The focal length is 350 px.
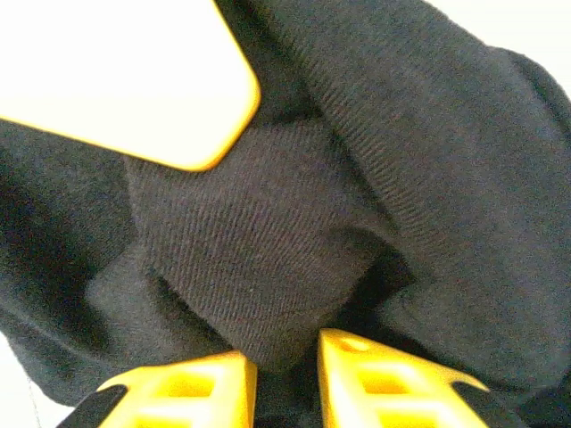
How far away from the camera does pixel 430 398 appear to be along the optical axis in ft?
0.191

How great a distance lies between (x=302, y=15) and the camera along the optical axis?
0.153 ft

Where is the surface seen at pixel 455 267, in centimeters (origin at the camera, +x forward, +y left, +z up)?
(6.0, -3.0, -0.9)

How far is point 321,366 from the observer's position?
0.076 m

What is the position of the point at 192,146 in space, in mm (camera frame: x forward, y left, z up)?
(48, 12, 9)

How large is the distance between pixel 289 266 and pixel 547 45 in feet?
1.237

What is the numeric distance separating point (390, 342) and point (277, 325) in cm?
3.1

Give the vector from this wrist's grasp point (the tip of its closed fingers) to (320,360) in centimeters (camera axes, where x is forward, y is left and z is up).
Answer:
(-1.5, -0.7, 0.3)

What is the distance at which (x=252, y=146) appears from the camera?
0.177 ft

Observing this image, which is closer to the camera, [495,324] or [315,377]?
[495,324]

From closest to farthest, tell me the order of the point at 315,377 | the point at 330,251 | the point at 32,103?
1. the point at 32,103
2. the point at 330,251
3. the point at 315,377

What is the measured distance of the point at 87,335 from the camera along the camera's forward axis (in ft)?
0.253

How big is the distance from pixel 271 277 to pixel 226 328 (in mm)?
14

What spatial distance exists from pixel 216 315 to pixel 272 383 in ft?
0.106

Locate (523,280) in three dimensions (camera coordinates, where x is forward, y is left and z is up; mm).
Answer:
(62, -43, -12)

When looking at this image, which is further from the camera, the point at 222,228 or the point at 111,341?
the point at 111,341

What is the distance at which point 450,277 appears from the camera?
62mm

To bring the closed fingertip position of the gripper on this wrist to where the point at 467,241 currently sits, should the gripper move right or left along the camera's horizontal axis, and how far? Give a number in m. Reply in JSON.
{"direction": "right", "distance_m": 0.030}

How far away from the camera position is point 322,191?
57mm

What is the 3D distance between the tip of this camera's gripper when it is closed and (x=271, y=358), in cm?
2.2

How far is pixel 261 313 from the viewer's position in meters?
0.065

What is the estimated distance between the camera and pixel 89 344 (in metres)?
0.077

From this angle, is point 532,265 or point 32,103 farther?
point 532,265

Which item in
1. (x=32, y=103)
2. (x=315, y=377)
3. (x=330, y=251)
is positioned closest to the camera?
(x=32, y=103)

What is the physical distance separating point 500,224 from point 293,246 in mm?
35
